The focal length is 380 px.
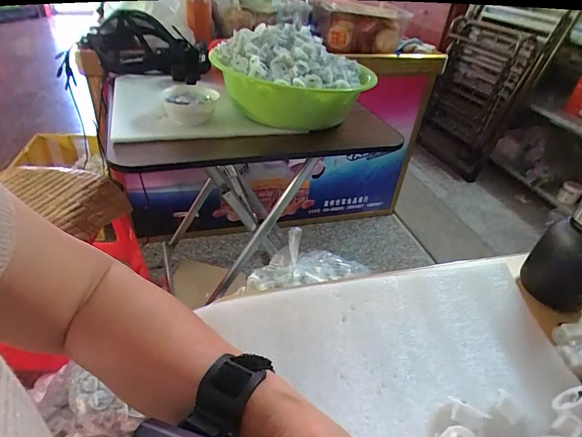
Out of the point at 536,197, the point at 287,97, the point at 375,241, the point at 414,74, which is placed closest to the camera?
the point at 287,97

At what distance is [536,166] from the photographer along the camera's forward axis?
197.7 cm

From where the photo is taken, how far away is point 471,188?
1.93m

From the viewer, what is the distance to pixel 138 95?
2.966 feet

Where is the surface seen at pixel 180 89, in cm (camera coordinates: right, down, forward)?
(-23.9, -28.0, 81.5)

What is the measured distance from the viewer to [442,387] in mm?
323

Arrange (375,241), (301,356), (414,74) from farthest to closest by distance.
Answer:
(375,241) > (414,74) > (301,356)

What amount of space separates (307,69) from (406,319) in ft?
1.74

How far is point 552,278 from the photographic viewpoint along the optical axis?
0.42 metres

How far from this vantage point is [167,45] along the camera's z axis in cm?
103.7

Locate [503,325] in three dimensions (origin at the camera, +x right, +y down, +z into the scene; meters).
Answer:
(0.209, 0.105, 0.369)

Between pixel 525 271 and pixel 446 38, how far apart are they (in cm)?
184.5

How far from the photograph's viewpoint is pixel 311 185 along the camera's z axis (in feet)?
5.03

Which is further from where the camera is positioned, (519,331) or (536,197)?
(536,197)

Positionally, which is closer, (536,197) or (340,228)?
(340,228)

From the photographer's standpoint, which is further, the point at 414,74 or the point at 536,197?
the point at 536,197

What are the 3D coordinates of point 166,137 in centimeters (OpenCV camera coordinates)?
(-25.7, -16.8, 78.1)

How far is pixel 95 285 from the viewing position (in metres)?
0.30

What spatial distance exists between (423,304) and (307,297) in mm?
114

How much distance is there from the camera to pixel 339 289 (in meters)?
0.37

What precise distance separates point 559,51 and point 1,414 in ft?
8.15

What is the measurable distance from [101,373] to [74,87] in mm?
1219

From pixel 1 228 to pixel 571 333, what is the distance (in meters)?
0.50
